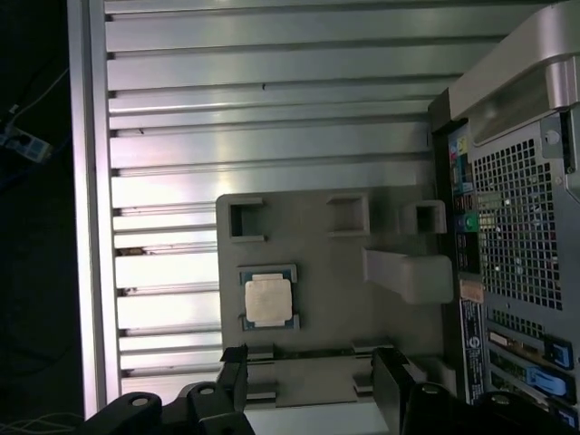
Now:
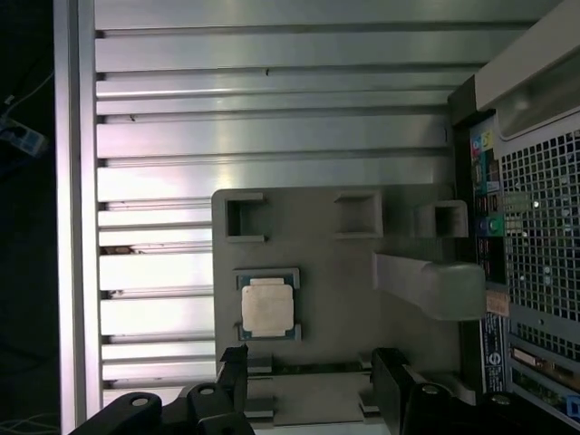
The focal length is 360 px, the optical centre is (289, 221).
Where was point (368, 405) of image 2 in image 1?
[361, 386]
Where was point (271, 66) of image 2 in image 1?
[267, 81]
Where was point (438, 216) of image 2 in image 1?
[420, 214]
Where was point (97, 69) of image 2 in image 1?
[109, 88]
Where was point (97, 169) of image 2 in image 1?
[111, 178]
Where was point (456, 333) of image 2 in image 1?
[439, 321]
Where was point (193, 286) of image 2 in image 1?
[201, 283]
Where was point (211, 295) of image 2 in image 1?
[217, 291]
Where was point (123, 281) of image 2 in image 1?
[137, 279]
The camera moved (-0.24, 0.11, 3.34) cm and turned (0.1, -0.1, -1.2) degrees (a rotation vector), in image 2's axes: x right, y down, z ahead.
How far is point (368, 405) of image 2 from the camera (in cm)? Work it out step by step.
Same point in image 1: (361, 386)
Lens distortion: small
With the camera's turn undone = (361, 386) rotated by (-0.1, 0.1, 1.2) degrees = (358, 388)
Disparity in y = 388 − 405 = -17 px
Pixels from centre = 388 − 221 = 167 px
Depth = (focal length × move down − pixels from centre × move ahead) ÷ disparity = (360 × 0.11 − 167 × 3.34) ÷ (-17) = (39.6 − 557.78) ÷ (-17) = -518.18 ÷ (-17) = 30.5 cm
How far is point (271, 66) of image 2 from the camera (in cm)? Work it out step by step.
Same point in image 1: (267, 81)
Lens distortion: small
With the camera's turn undone = (267, 81) rotated by (-0.1, 0.1, 1.2) degrees = (271, 81)
Disparity in y = 81 − 66 = 15 px
Pixels from centre = 81 − 221 = -140 px
Depth = (focal length × move down − pixels from centre × move ahead) ÷ disparity = (360 × 0.11 − (-140) × 3.34) ÷ 15 = (39.6 − (-467.6)) ÷ 15 = 507.2 ÷ 15 = 33.8 cm
